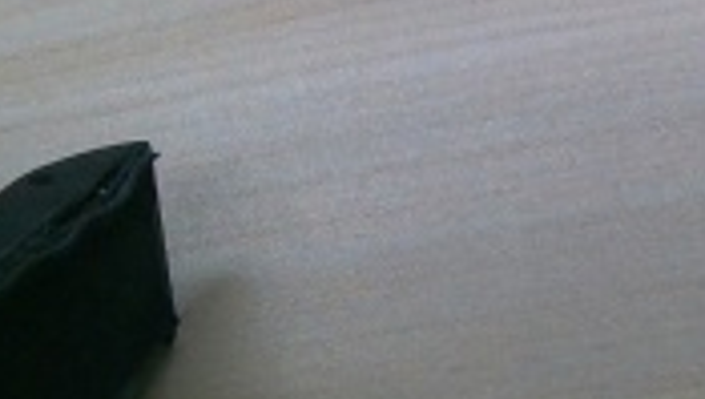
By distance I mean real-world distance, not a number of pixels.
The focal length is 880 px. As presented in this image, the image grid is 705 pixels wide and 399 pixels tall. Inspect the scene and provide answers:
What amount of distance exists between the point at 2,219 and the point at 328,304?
0.125ft

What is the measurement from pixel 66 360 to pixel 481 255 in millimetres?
46

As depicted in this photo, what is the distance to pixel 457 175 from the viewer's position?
0.350ft

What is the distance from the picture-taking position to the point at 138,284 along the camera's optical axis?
0.282 ft

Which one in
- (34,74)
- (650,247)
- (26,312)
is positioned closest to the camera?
(26,312)

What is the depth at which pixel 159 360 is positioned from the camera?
105mm

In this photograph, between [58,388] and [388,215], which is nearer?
[58,388]

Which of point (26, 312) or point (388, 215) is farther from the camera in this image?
point (388, 215)

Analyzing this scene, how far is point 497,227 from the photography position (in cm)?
10.3

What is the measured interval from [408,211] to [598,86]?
2.9 cm

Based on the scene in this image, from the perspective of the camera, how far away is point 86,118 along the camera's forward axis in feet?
0.387

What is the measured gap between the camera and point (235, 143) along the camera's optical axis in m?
0.113

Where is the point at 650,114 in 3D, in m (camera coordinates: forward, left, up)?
(0.105, -0.037, 0.011)

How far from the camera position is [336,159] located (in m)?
0.110

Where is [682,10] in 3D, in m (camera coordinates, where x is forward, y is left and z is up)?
(0.110, -0.044, 0.025)

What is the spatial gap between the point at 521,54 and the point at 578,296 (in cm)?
3.3

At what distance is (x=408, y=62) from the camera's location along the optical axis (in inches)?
4.47

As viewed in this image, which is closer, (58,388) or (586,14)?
(58,388)

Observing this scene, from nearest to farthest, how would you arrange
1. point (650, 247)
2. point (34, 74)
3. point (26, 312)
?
point (26, 312), point (650, 247), point (34, 74)

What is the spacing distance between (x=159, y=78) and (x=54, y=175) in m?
0.037

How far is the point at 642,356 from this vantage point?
3.75 inches

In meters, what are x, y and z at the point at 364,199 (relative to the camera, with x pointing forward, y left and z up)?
(0.108, -0.002, 0.000)
